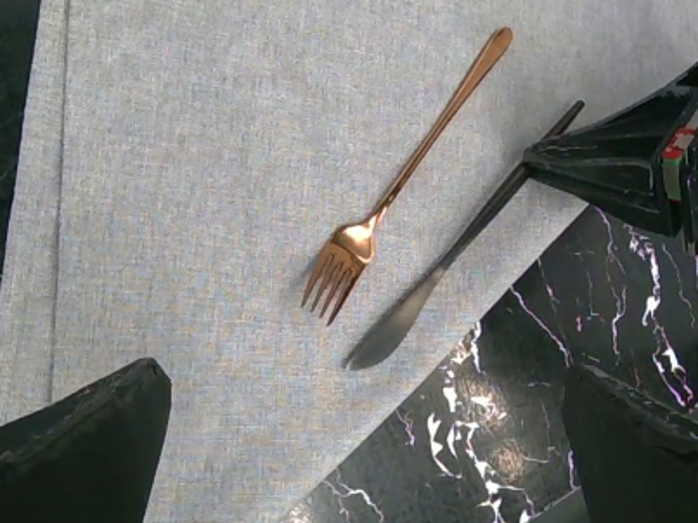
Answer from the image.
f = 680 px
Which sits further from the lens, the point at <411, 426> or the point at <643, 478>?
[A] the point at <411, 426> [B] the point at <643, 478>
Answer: A
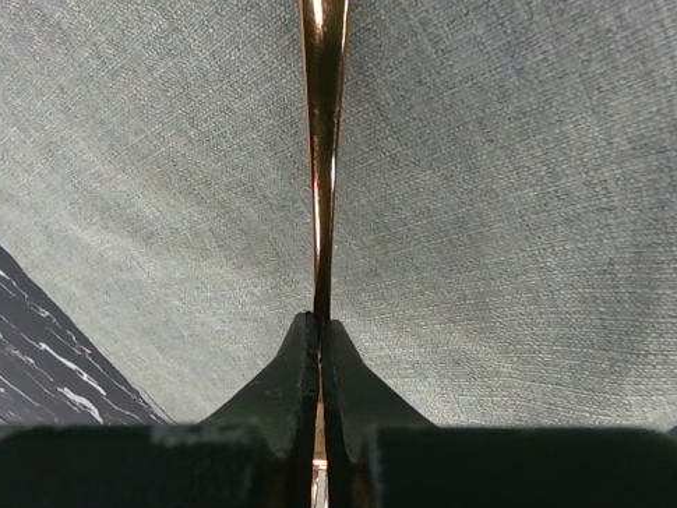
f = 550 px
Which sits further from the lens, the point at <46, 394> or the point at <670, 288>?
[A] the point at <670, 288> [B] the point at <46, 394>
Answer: B
